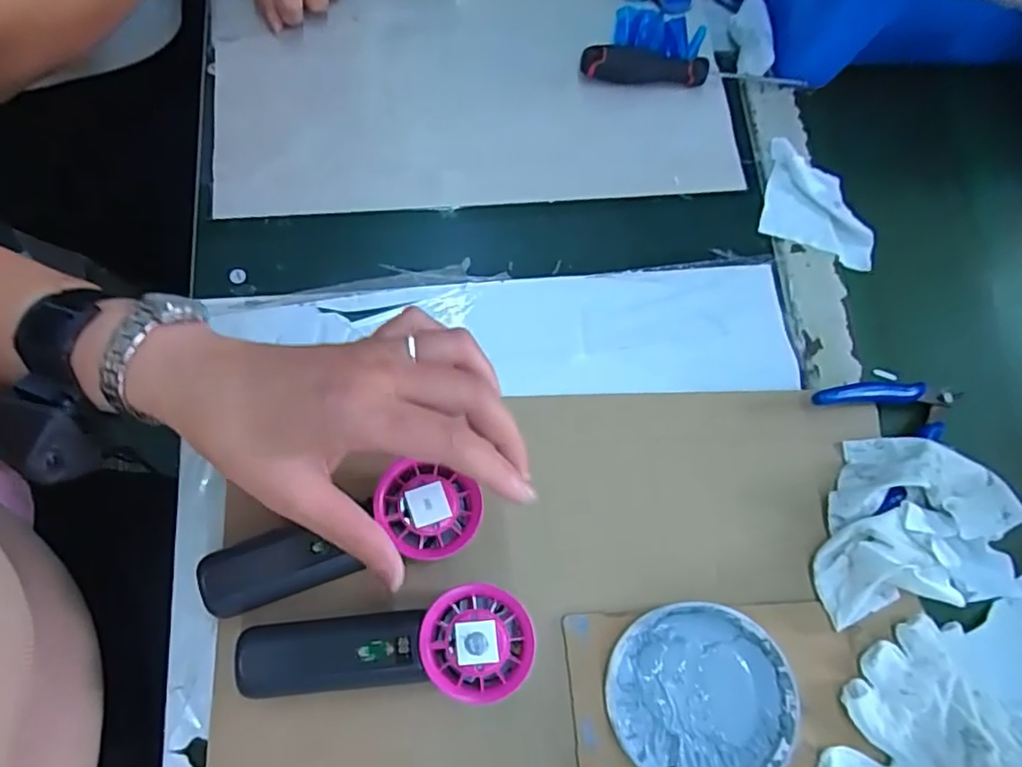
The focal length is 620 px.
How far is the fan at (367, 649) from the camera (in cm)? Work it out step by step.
Opposite edges: (236, 644), (535, 644)
Real size parallel to the image plane ≈ 16.0 cm
Apparent size = 535 - 236 = 299 px
Depth = focal length × real size / apparent size = 620 × 16.0 / 299 = 33.2 cm
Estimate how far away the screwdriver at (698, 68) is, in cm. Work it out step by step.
Opposite edges: (579, 64), (807, 84)
Real size parallel to the image plane ≈ 16.9 cm
Apparent size = √((807 - 579)² + (84 - 64)²) = 229 px
Depth = focal length × real size / apparent size = 620 × 16.9 / 229 = 45.8 cm
